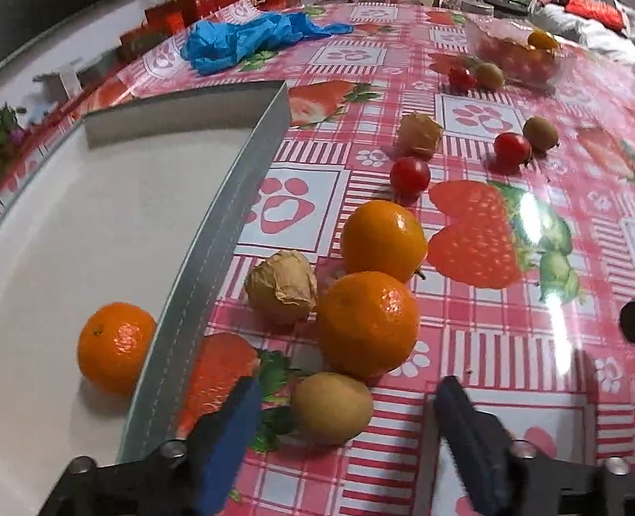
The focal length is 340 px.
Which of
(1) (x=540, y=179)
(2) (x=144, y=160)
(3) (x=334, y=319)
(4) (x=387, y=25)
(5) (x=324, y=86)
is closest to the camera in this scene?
(3) (x=334, y=319)

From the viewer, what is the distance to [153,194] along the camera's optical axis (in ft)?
0.666

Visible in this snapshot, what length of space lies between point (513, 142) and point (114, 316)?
0.751ft

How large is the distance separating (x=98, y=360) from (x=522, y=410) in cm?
16.2

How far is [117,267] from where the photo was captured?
0.553 feet

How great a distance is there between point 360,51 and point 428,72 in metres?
0.092

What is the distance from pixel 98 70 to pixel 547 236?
2.028 metres

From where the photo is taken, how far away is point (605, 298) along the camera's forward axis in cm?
12.6

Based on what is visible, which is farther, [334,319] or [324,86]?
[324,86]

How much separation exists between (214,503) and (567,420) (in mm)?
131

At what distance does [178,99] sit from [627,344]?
1.084 feet

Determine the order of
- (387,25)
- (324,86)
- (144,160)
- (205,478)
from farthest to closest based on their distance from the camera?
1. (387,25)
2. (324,86)
3. (144,160)
4. (205,478)

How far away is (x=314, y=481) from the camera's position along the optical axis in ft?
0.333

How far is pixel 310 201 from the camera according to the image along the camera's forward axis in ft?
0.605

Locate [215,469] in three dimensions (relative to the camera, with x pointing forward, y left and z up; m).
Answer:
(0.069, 0.026, -0.050)

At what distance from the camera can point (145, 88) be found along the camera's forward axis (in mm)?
336

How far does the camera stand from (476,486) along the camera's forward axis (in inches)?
2.41

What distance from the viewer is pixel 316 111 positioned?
24.9 centimetres

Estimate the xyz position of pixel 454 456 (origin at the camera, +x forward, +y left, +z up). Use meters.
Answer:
(0.081, -0.039, -0.057)

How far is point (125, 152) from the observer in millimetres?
246

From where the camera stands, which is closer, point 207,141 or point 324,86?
point 207,141

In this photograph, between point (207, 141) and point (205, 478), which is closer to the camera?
point (205, 478)

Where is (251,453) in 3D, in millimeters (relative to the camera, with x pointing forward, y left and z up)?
(110, 26, -71)
